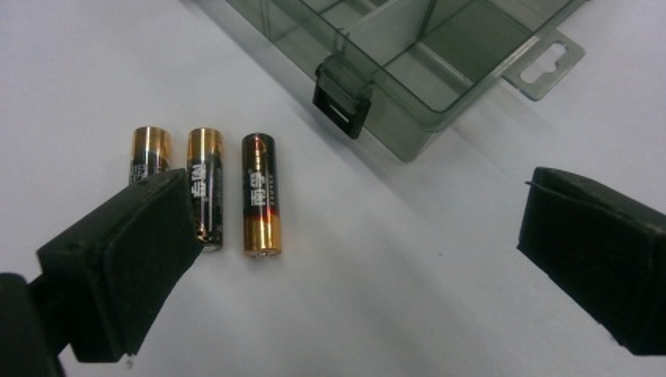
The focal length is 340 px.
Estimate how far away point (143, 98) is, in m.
0.157
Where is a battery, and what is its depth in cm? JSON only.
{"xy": [263, 236], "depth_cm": 12.5}
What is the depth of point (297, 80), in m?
0.168
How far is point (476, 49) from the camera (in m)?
0.163
